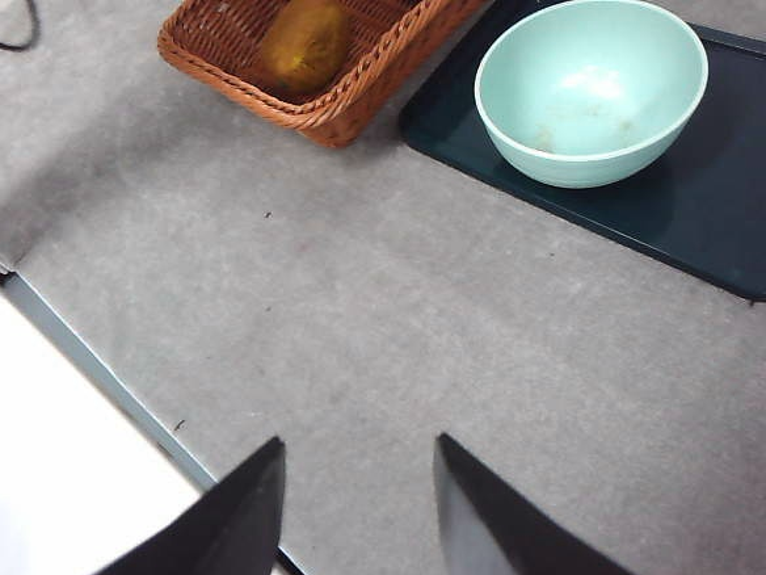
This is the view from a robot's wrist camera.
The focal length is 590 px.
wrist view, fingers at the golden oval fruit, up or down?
up
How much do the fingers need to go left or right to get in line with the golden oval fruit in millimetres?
38 to the left
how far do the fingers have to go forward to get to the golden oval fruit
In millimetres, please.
356
